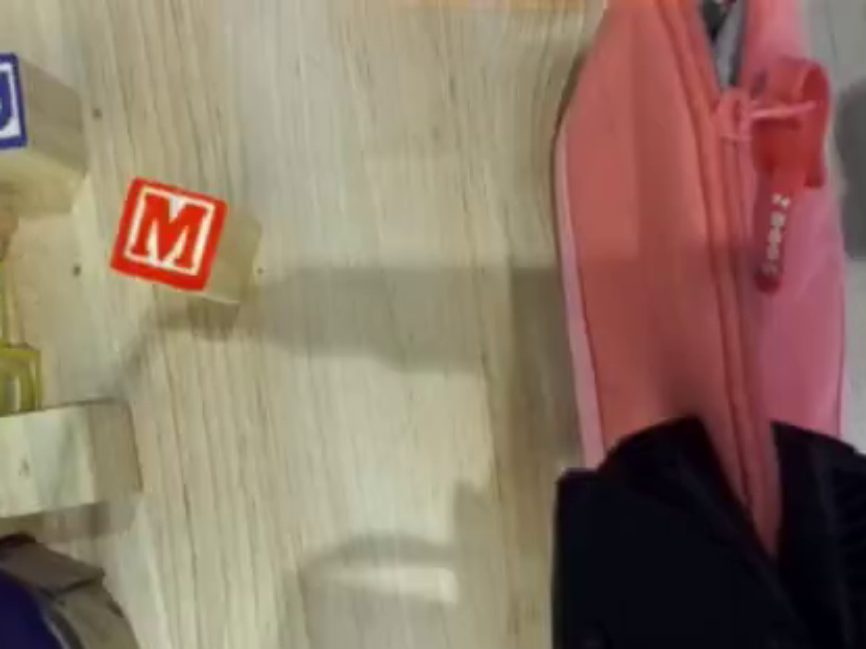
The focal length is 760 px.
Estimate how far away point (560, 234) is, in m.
0.248
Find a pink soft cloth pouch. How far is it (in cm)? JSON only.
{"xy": [700, 220], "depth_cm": 17.8}
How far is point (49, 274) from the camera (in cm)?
25.7
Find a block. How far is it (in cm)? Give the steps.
Pixel: (188, 241)
Opposite edges: (174, 286), (200, 195)
Apparent span = √((200 - 174)² + (286 - 195)²) = 95 px
Real span ≈ 2.8 cm
Distance from the camera = focal length × real span / apparent span = 760 × 2.8 / 95 = 22.4 cm
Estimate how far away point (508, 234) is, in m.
0.261
